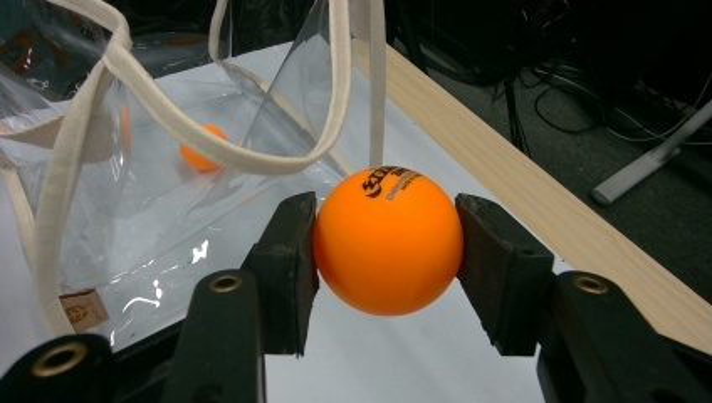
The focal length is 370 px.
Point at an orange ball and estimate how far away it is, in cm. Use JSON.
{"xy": [387, 225], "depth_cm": 8.3}
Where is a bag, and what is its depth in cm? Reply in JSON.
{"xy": [135, 222], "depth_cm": 29.7}
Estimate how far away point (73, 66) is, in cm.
30.7
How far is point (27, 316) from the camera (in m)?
0.25
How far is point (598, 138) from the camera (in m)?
1.43
